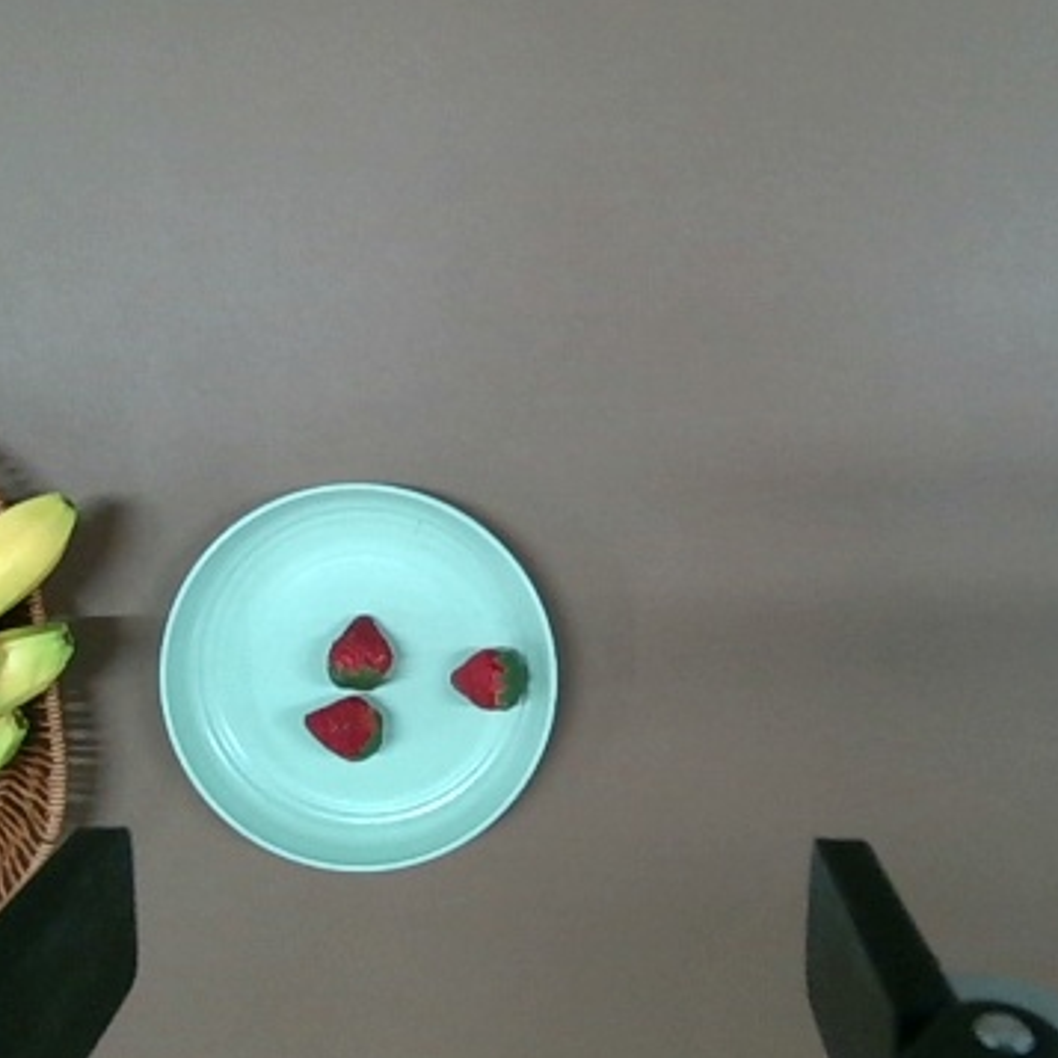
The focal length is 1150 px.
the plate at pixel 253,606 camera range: 58.8 cm
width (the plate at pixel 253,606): 20.0 cm
